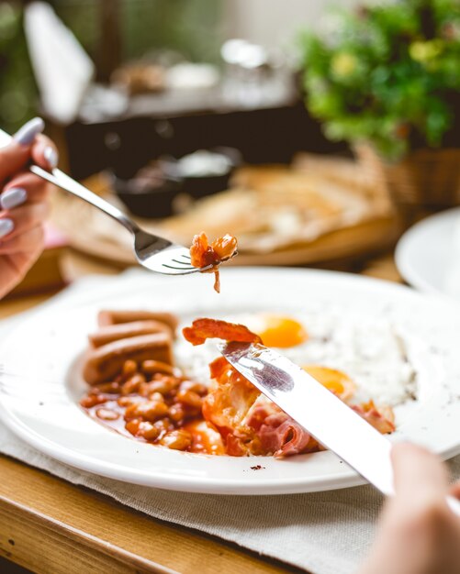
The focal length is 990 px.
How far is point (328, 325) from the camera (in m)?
0.619
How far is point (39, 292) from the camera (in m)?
0.732
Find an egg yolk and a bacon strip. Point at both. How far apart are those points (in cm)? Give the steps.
Egg yolk: at (277, 330), depth ≈ 61.1 cm
Bacon strip: at (218, 332), depth ≈ 49.1 cm
Difference across the image ≈ 3.5 cm
Depth difference = 61.1 − 49.1 = 12.0 cm
Distance = √(difference across the image² + depth difference²) = √(3.5² + 12.0²) = 12.5 cm
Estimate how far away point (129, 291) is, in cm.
67.0
